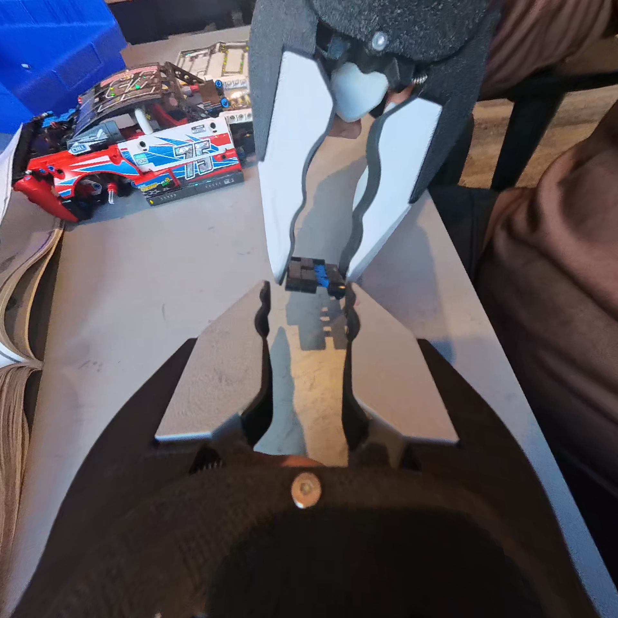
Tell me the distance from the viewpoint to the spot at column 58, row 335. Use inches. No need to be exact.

roughly 8 inches

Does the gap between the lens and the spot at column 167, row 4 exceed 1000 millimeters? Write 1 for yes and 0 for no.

0

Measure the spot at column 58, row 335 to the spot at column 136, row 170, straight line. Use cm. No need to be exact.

roughly 15 centimeters

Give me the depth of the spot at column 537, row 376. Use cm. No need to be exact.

roughly 20 centimeters

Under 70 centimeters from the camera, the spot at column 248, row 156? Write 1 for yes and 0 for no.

1

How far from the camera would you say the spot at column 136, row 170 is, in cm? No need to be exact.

roughly 23 centimeters

